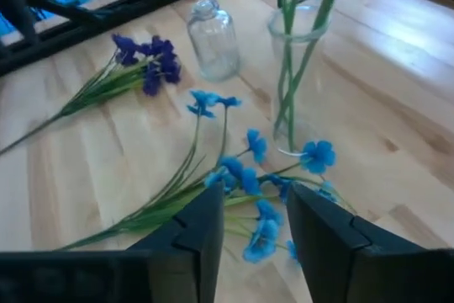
Query: Suppose the bloom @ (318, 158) gets flicked horizontally so it crosses the whole picture before leaving. Does it go right or left?
Result: Left.
Query: If I crop the image to keep only what lies right of the gripper, will the vase still be in the crop?
Result: Yes.
Query: To grab the vase, should the operator jog the gripper to the right or left, as seen in the camera image?
Result: Right.
